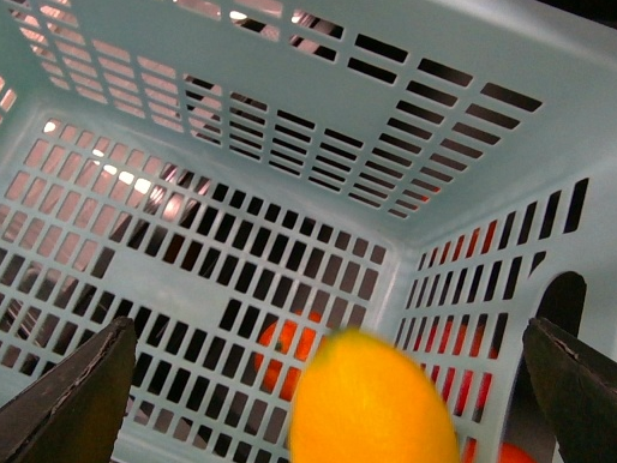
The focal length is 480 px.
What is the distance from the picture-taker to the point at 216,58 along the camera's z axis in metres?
0.255

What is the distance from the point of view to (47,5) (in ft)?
0.841

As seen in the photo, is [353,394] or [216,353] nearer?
[353,394]

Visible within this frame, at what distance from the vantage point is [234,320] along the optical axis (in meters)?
0.342

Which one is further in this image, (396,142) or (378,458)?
(396,142)

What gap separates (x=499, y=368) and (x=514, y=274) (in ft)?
0.153

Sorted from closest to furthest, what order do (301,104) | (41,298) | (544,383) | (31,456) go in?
(31,456) → (544,383) → (301,104) → (41,298)

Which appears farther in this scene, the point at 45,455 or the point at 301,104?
the point at 301,104

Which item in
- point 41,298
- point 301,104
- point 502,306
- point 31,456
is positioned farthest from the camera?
point 41,298

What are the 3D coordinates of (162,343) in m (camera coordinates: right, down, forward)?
(-0.101, 0.077, 0.325)

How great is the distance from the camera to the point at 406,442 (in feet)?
0.623

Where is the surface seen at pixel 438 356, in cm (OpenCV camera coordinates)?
(7.2, 7.0, 26.9)

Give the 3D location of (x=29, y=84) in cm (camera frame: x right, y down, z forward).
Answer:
(-20.4, -10.8, 33.8)

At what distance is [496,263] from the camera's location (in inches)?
9.79

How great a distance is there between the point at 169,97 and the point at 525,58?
0.210 metres

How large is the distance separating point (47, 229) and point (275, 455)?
0.734ft

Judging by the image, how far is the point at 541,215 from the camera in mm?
225

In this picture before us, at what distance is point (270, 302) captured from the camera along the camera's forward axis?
341 millimetres

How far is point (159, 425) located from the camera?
1.051 feet

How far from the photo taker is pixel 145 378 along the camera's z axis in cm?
31.9

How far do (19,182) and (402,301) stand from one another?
295 millimetres

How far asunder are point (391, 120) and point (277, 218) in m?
0.124
